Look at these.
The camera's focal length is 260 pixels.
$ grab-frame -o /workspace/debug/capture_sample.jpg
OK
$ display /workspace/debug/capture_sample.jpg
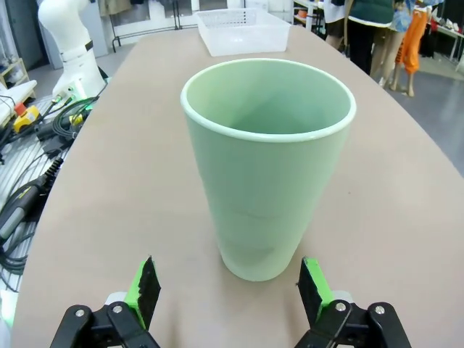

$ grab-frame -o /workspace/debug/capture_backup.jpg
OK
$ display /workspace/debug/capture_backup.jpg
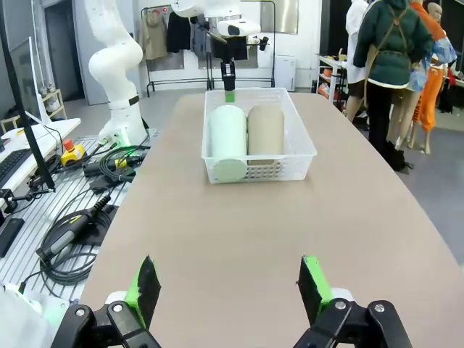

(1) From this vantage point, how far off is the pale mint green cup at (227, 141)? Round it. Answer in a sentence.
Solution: The pale mint green cup at (227, 141) is at a depth of 49 centimeters.
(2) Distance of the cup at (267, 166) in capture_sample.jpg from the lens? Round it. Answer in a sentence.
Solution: The range from the camera to the cup at (267, 166) in capture_sample.jpg is 10 centimeters.
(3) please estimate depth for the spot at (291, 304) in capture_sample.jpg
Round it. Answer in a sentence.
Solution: The spot at (291, 304) in capture_sample.jpg is at a depth of 20 centimeters.
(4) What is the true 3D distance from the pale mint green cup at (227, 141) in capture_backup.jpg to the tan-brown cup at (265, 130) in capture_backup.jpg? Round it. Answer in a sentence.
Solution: The distance separating the pale mint green cup at (227, 141) in capture_backup.jpg and the tan-brown cup at (265, 130) in capture_backup.jpg is roughly 8 centimeters.
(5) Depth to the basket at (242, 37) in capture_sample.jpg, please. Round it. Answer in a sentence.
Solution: The depth at the basket at (242, 37) in capture_sample.jpg is 54 centimeters.
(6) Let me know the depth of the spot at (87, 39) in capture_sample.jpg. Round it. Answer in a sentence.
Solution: Seen from the camera, the spot at (87, 39) in capture_sample.jpg lies at a depth of 63 centimeters.
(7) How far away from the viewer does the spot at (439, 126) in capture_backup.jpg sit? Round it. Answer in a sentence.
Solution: Seen from the camera, the spot at (439, 126) in capture_backup.jpg lies at a depth of 301 centimeters.
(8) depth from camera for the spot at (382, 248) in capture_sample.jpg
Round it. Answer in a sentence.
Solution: The z-distance from the camera to the spot at (382, 248) in capture_sample.jpg is 23 centimeters.
